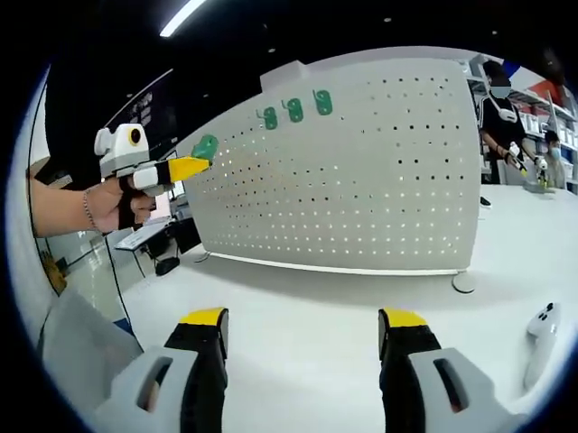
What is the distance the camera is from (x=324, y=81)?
0.24 meters

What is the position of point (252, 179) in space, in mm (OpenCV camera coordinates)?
(-97, -89, 382)

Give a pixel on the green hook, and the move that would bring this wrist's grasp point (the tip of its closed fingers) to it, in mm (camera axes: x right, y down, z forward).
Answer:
(205,146), offset (-119, -142, 61)

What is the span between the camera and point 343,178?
30.0cm

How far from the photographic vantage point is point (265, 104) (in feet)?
1.00

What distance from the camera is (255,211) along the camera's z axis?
16.27 inches

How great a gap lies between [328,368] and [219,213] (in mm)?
431

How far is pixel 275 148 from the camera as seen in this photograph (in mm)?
333

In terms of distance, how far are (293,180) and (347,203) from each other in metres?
0.11

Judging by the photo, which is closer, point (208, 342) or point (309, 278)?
point (208, 342)

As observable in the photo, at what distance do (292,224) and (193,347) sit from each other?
0.33 metres

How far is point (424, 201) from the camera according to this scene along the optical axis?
9.90 inches

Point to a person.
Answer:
(498, 113)

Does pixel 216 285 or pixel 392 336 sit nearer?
pixel 392 336

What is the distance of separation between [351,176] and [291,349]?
0.28m

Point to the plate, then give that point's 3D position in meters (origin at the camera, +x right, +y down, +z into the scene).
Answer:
(362, 171), at (0.099, -0.078, 0.281)

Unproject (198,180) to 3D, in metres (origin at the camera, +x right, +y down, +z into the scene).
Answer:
(-0.281, -0.114, 0.471)

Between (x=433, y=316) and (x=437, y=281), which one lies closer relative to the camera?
(x=433, y=316)

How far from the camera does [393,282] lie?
0.30 m

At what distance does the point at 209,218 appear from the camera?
1.659ft

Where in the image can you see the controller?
[542,327]
